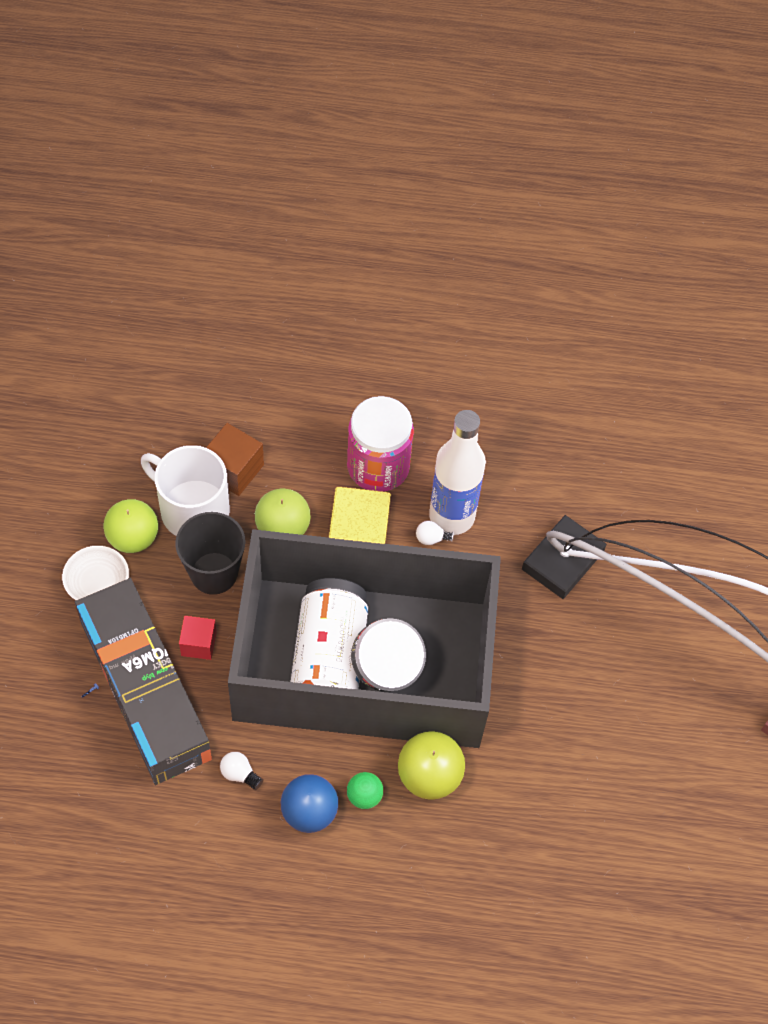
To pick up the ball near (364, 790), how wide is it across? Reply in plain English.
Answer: The true width of the ball near (364, 790) is 0.04 m.
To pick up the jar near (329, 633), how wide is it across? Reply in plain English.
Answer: The true width of the jar near (329, 633) is 0.07 m.
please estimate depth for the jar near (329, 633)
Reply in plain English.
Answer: From where the picture was taken, the jar near (329, 633) is about 1.91 m away.
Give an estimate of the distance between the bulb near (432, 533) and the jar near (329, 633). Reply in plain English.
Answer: Measured point to point, the bulb near (432, 533) and the jar near (329, 633) are 0.22 m apart.
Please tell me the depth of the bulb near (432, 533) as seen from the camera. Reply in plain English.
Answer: The depth of the bulb near (432, 533) is 2.04 m.
